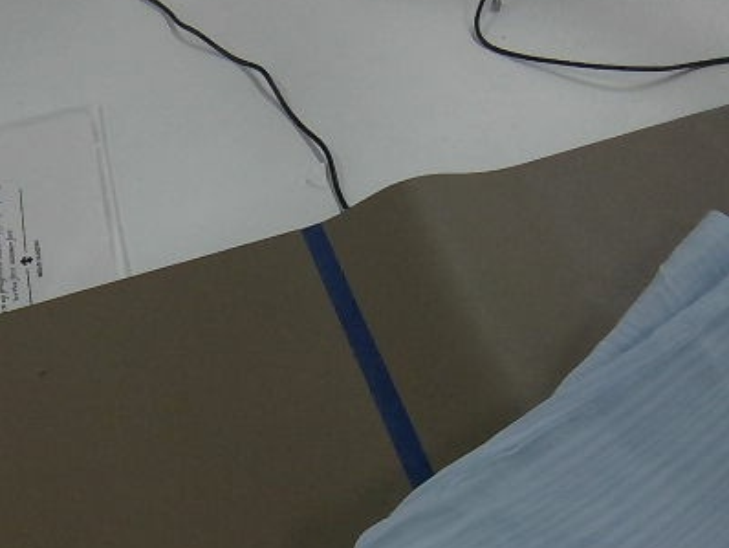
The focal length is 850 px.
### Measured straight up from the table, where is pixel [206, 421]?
0 cm

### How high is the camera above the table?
30 cm

